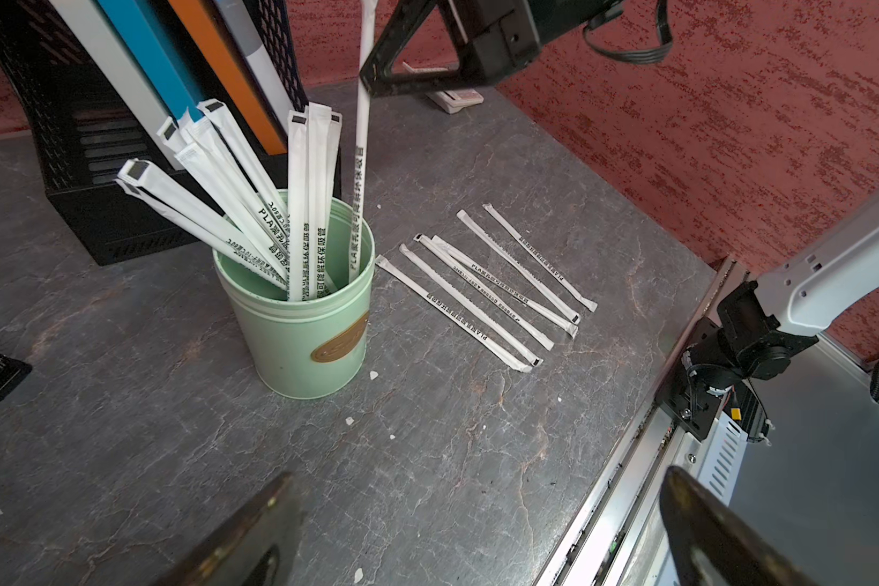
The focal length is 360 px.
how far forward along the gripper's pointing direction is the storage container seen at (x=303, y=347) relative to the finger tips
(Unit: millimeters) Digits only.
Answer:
163
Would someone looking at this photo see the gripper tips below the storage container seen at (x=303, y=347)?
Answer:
yes
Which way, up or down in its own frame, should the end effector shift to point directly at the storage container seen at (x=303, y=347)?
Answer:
down
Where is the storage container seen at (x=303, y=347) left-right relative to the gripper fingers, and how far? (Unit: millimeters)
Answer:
134 to the left
